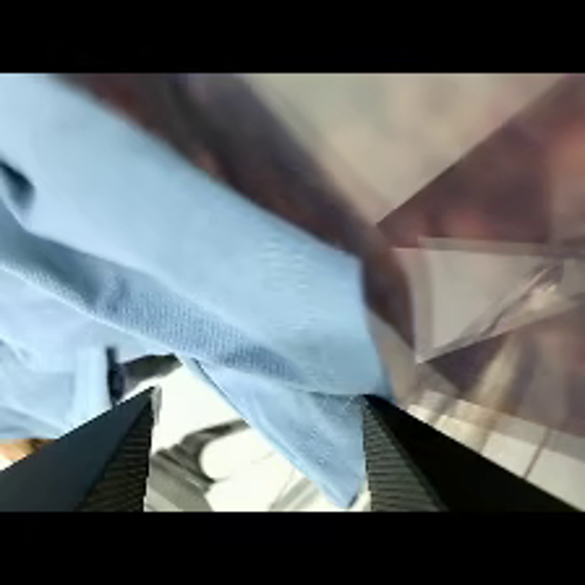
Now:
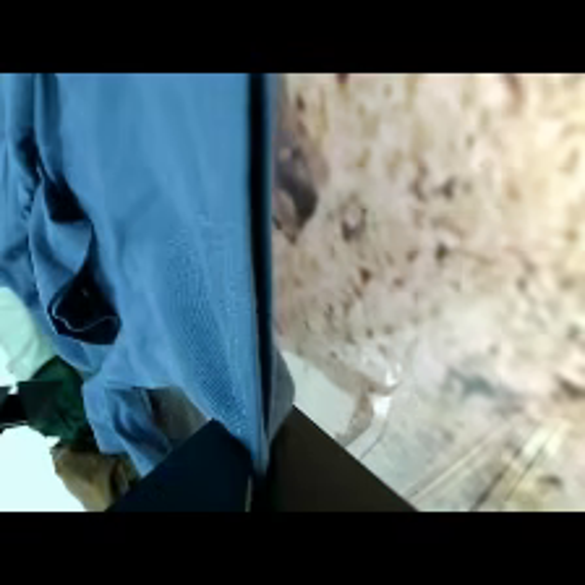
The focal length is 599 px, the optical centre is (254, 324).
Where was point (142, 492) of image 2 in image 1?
on the gripper
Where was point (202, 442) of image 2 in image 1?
on the gripper
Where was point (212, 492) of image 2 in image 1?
on the gripper
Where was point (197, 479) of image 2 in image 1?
on the gripper
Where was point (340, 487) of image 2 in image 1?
on the gripper
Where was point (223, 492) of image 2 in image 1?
on the gripper
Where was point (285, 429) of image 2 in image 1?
on the gripper
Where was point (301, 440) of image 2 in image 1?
on the gripper
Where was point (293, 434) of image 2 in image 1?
on the gripper
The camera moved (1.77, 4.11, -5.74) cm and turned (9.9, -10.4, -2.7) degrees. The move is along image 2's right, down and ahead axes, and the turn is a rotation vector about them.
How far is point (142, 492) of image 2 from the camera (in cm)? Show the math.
Match in image 1: it moves with the camera, so can't triangulate
Depth: about 12.7 cm
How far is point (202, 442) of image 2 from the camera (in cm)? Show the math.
Match in image 1: it moves with the camera, so can't triangulate
Depth: about 15.1 cm
